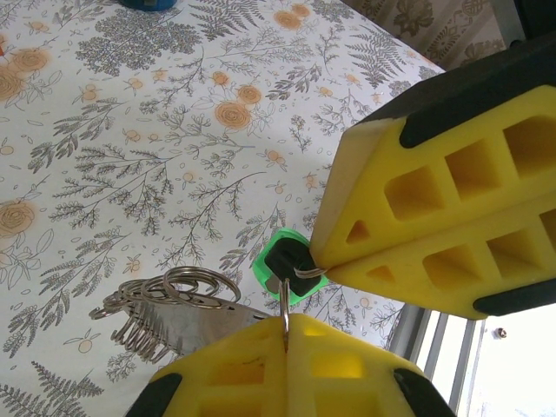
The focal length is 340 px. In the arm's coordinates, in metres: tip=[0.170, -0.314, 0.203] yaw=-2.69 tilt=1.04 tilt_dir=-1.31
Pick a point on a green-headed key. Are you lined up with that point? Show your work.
Green-headed key: at (269, 254)
Where the gripper would land if lowered vertically: (210, 385)
Error right in the image ≈ -0.007 m (as if seen from straight overhead; perspective puts the point's pixel right of the landing spot)
Error up in the image ≈ 0.021 m
Image right, in the arm's axes = (cos(yaw), sin(yaw)) = (cos(-2.69), sin(-2.69)) = (-0.900, -0.436)
Image up, in the arm's axes = (-sin(yaw), cos(yaw)) = (0.436, -0.900)
Move = error right * image right + error up * image up = -0.007 * (-0.900, -0.436) + 0.021 * (0.436, -0.900) = (0.015, -0.016) m
New position = tip + move = (0.170, -0.314) + (0.015, -0.016) = (0.185, -0.330) m
Distance to move = sqrt(0.015^2 + (-0.016)^2) = 0.022 m
Lined up (within 0.02 m)? 0.022 >= 0.02, so no
